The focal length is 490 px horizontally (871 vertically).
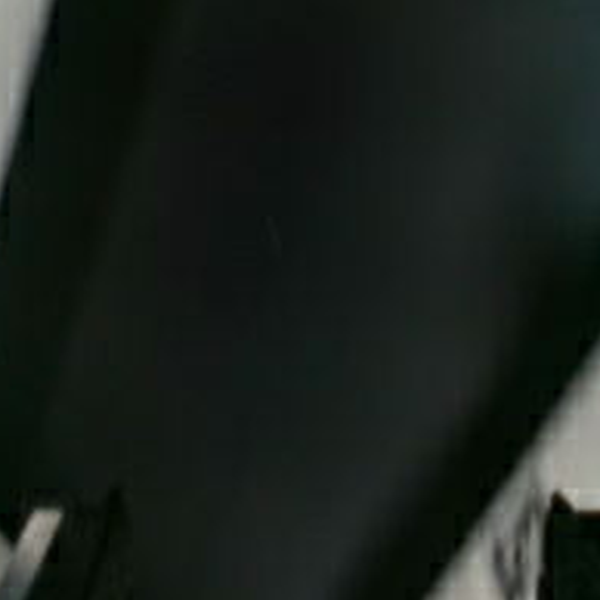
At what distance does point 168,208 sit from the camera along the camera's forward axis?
164mm

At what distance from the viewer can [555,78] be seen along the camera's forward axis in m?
0.153

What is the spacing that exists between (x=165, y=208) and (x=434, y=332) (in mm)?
94

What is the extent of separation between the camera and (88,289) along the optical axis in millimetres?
169

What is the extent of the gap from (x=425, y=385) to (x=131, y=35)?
11.7 cm

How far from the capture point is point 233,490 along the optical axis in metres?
0.179

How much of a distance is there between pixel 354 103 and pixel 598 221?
8.4cm

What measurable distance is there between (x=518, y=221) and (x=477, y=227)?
13mm

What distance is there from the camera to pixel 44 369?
0.571ft

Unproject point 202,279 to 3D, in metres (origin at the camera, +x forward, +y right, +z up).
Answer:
(0.167, -0.033, 0.004)

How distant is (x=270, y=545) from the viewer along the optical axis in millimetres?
182

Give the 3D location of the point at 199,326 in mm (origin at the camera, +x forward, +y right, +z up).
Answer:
(170, -35, -5)

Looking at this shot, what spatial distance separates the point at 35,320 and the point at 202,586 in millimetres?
80

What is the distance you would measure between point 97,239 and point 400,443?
112 millimetres

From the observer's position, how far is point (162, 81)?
15.8 cm

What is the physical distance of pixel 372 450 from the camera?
0.574ft

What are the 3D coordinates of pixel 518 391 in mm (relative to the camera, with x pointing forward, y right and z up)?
(169, 76, -18)

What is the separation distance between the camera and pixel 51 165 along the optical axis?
0.534 feet
